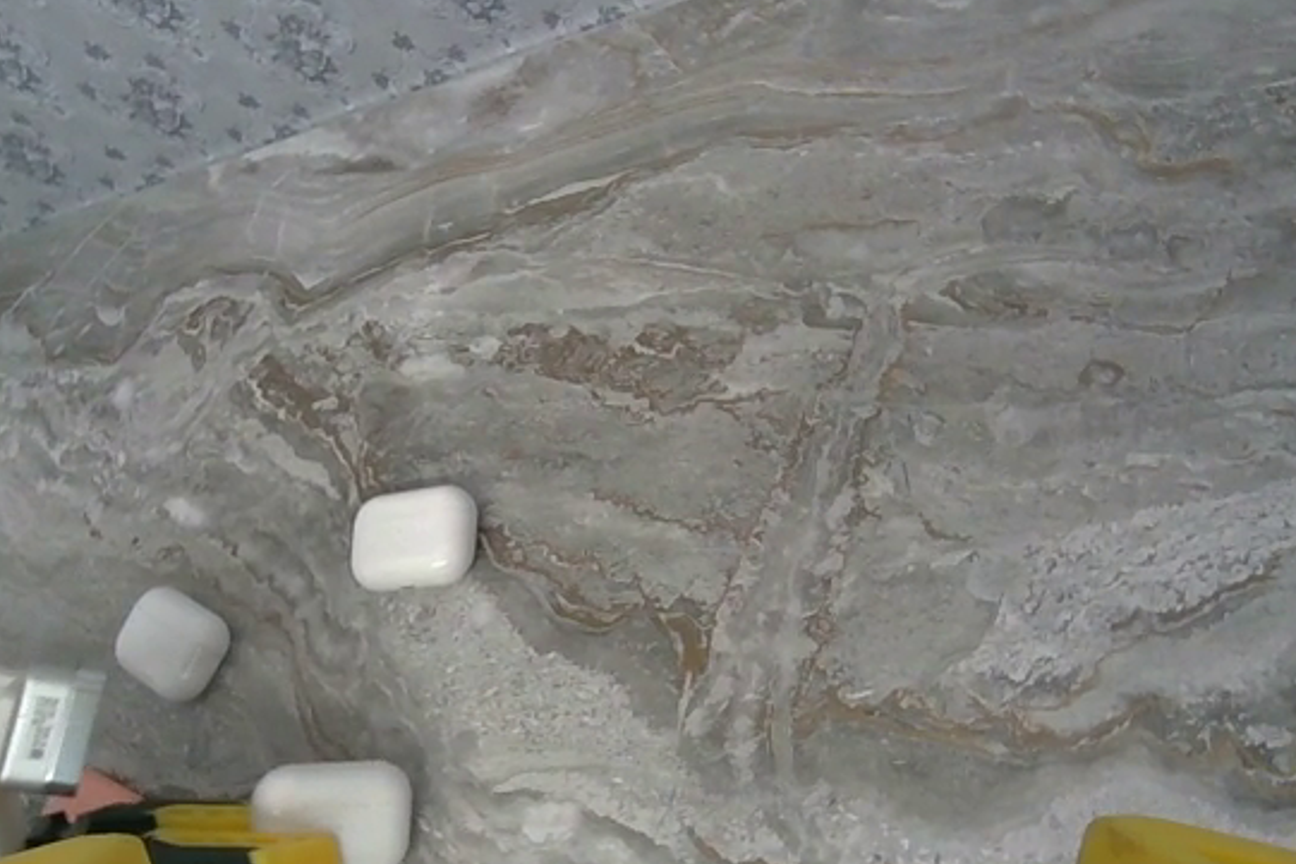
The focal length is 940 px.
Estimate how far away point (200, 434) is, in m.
0.514
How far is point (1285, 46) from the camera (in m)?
0.354
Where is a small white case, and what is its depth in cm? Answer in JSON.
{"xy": [418, 534], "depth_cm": 40.3}
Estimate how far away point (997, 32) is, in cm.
40.8
